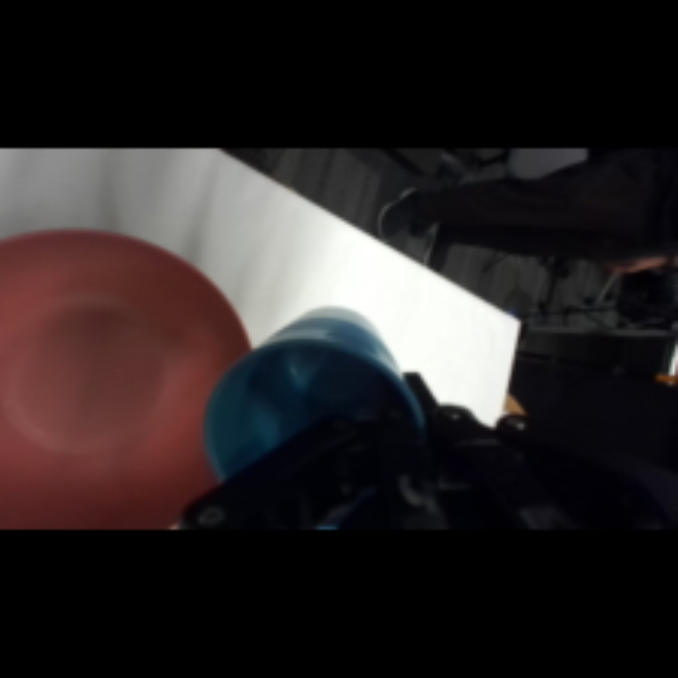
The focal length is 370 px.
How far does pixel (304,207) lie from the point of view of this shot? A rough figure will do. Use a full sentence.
The camera depth at pixel (304,207) is 32 centimetres.
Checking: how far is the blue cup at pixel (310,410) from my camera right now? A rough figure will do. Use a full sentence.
The distance between the lens and the blue cup at pixel (310,410) is 19 centimetres.
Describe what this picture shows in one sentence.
A dark gripper is at a blue cup next to a reddish round dish on a white table, with a dim room and part of a person in the background.
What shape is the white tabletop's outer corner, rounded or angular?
Angular, with straight edges
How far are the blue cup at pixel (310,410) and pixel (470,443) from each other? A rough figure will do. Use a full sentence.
Measured in 3D, the distance from the blue cup at pixel (310,410) to pixel (470,443) is 10 centimetres.
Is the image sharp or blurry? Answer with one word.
Blurry
